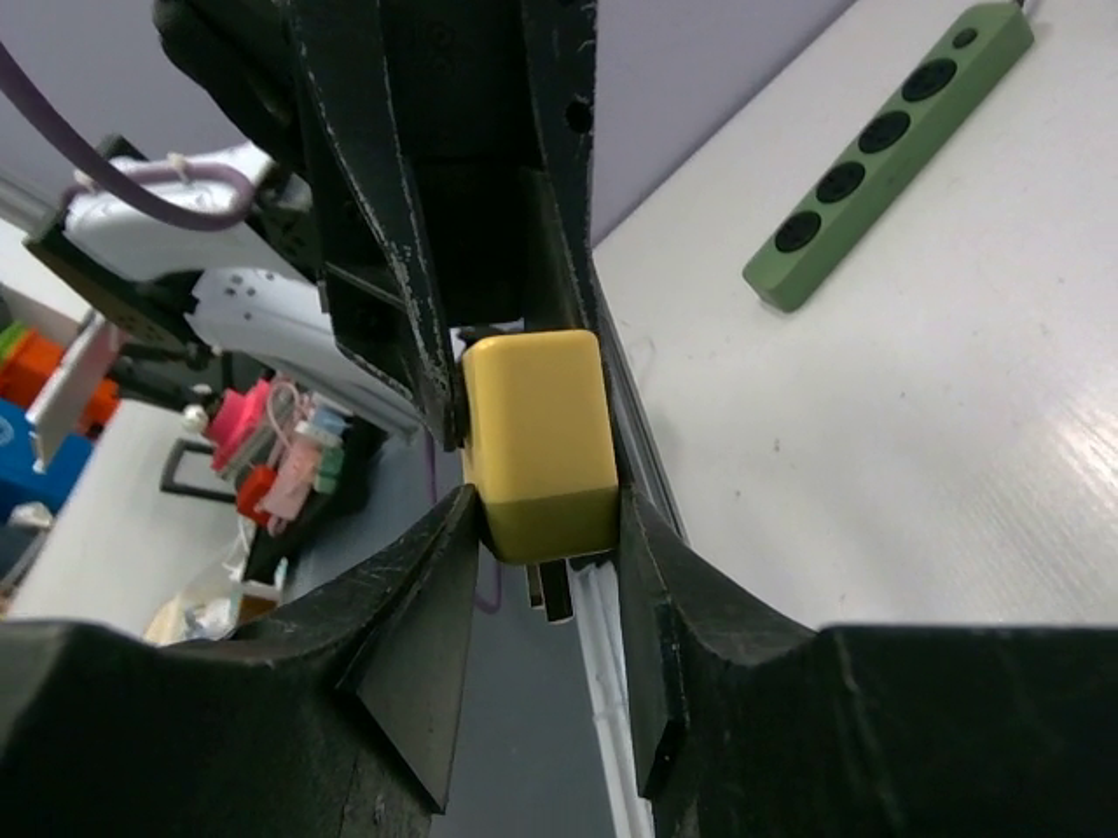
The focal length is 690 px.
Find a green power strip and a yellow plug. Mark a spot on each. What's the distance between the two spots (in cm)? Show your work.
Green power strip: pixel (987, 39), depth ≈ 45.4 cm
Yellow plug: pixel (537, 458), depth ≈ 13.2 cm
Offset in the image plane ≈ 38.5 cm
Depth offset = 45.4 − 13.2 = 32.2 cm
Distance = √(offset in the image plane² + depth offset²) = √(38.5² + 32.2²) = 50.2 cm
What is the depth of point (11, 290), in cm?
254.1
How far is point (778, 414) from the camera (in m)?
0.464
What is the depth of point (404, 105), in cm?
18.0
